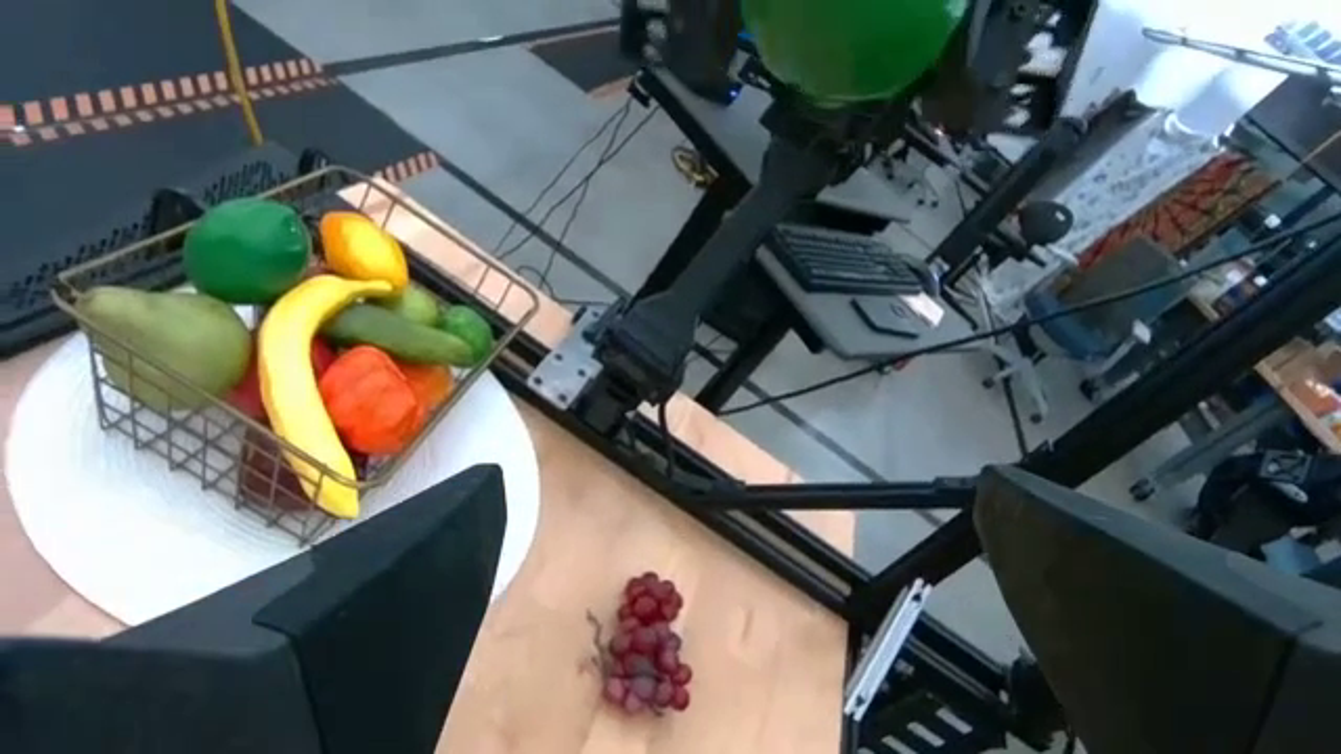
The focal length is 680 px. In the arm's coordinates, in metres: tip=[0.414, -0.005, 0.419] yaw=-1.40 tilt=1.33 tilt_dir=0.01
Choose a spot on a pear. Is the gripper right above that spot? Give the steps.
Pear: at (158, 338)
Going straight down, the gripper lands: below the picture
Gap right in the picture: about -0.199 m
Gap up in the picture: about 0.270 m
Picture right, in the arm's axes = (cos(yaw), sin(yaw)) = (cos(-1.40), sin(-1.40)) = (0.170, -0.985)
Picture up, in the arm's axes = (-sin(yaw), cos(yaw)) = (0.985, 0.170)
Move = gap right * picture right + gap up * picture up = -0.199 * (0.170, -0.985) + 0.270 * (0.985, 0.170) = (0.232, 0.242) m
Goal = tip + move = (0.414, -0.005) + (0.232, 0.242) = (0.646, 0.237) m
Length of the move = sqrt(0.232^2 + 0.242^2) = 0.335 m
Lined up (within 0.02 m)? 0.335 >= 0.02, so no
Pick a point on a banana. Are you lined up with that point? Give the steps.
Banana: at (300, 398)
Going straight down, the gripper lands: below the picture
Gap right in the picture: about -0.113 m
Gap up in the picture: about 0.274 m
Picture right, in the arm's axes = (cos(yaw), sin(yaw)) = (cos(-1.40), sin(-1.40)) = (0.170, -0.985)
Picture up, in the arm's axes = (-sin(yaw), cos(yaw)) = (0.985, 0.170)
Move = gap right * picture right + gap up * picture up = -0.113 * (0.170, -0.985) + 0.274 * (0.985, 0.170) = (0.251, 0.158) m
Goal = tip + move = (0.414, -0.005) + (0.251, 0.158) = (0.665, 0.153) m
Length of the move = sqrt(0.251^2 + 0.158^2) = 0.297 m
Lined up (within 0.02 m)? 0.297 >= 0.02, so no
